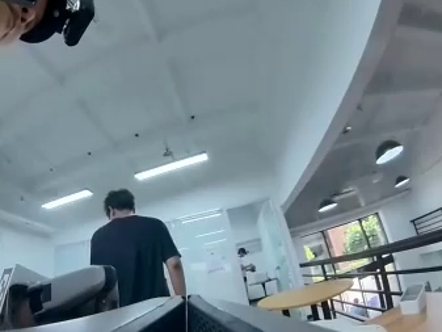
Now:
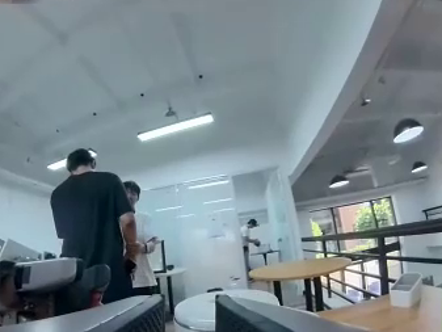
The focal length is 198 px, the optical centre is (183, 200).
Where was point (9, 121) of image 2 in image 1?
[3, 158]
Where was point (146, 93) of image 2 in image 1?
[140, 134]
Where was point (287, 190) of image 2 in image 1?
[281, 219]
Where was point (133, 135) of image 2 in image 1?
[130, 175]
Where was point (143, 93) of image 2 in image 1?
[138, 134]
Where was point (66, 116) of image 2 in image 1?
[61, 155]
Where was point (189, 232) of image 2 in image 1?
[188, 268]
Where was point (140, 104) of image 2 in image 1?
[135, 144]
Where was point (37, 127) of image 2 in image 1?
[31, 166]
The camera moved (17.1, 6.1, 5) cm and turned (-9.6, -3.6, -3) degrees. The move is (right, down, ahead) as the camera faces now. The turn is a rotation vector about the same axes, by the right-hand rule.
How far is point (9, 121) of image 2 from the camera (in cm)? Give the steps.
In image 1: (3, 158)
Lens distortion: too large to triangulate
Depth by eye ≈ 323.9 cm
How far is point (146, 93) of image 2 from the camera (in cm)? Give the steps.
In image 1: (140, 134)
Lens distortion: too large to triangulate
Depth by eye ≈ 330.9 cm
